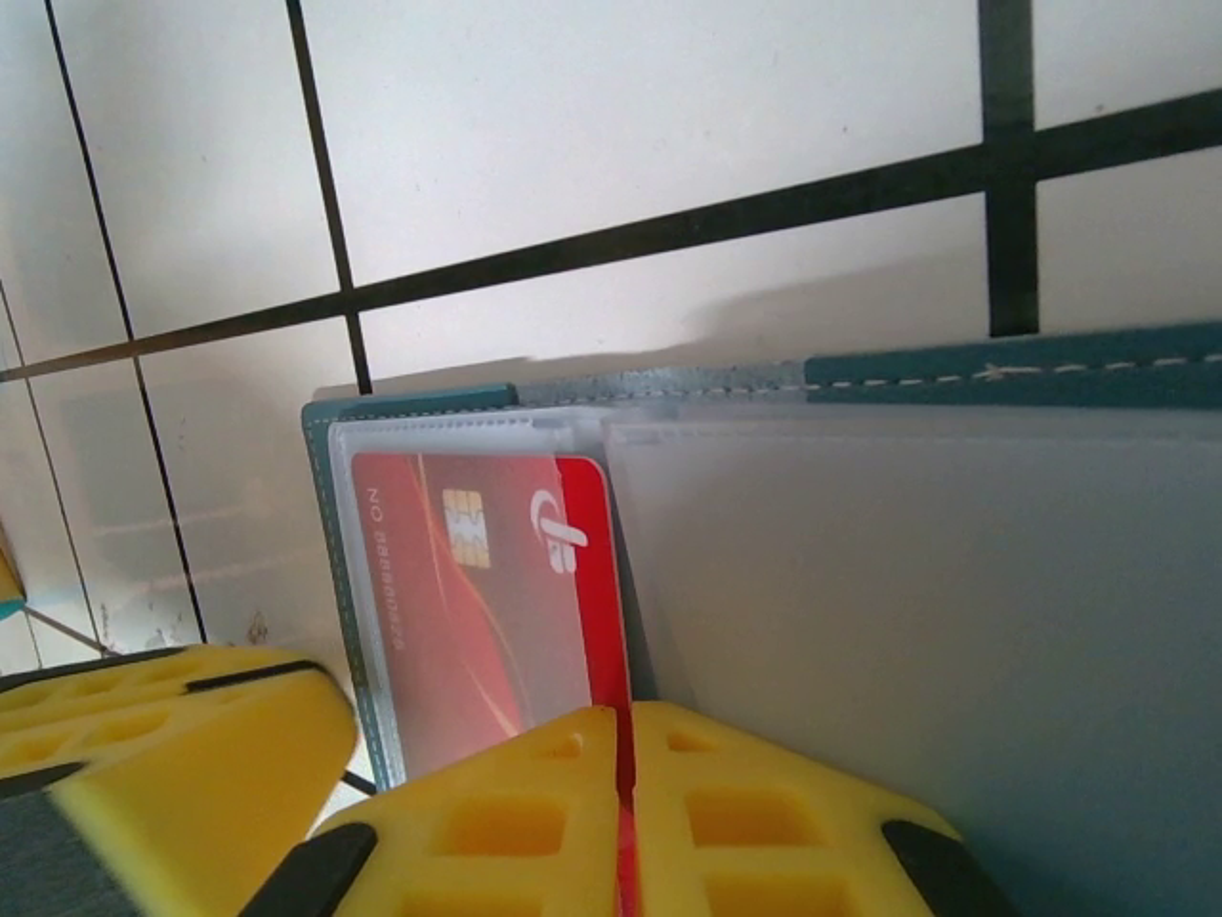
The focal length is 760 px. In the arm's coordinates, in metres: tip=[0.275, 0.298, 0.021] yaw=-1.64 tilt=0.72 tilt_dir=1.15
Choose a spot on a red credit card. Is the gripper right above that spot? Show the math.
Red credit card: pixel (470, 612)
Where the gripper would land: (672, 712)
Error right in the picture ≈ -0.029 m
Error up in the picture ≈ 0.010 m
Picture right, in the arm's axes = (cos(yaw), sin(yaw)) = (cos(-1.64), sin(-1.64)) = (-0.069, -0.998)
Picture up, in the arm's axes = (-sin(yaw), cos(yaw)) = (0.998, -0.069)
Move = error right · picture right + error up · picture up = -0.029 · (-0.069, -0.998) + 0.010 · (0.998, -0.069) = (0.012, 0.028) m
New position = tip + move = (0.275, 0.298) + (0.012, 0.028) = (0.287, 0.326) m
Length of the move = √(0.012² + 0.028²) = 0.030 m
Lined up (within 0.02 m)? 0.030 ≥ 0.02, so no
